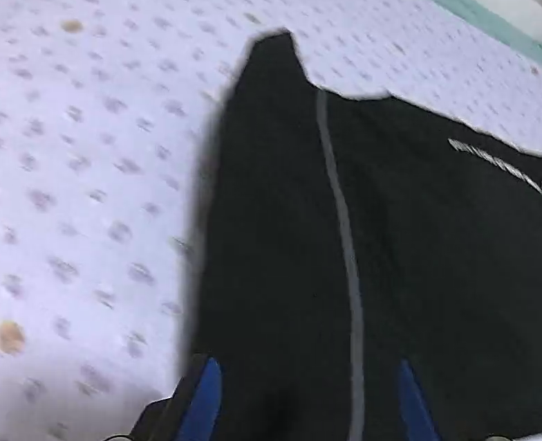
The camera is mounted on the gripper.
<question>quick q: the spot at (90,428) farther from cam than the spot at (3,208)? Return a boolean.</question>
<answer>False</answer>
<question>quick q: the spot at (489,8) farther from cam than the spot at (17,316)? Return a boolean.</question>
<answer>True</answer>
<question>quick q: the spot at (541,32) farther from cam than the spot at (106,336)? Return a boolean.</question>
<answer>True</answer>
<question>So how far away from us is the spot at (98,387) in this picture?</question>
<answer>8.1 inches</answer>
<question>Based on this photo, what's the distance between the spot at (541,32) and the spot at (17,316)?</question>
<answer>45.9 inches</answer>
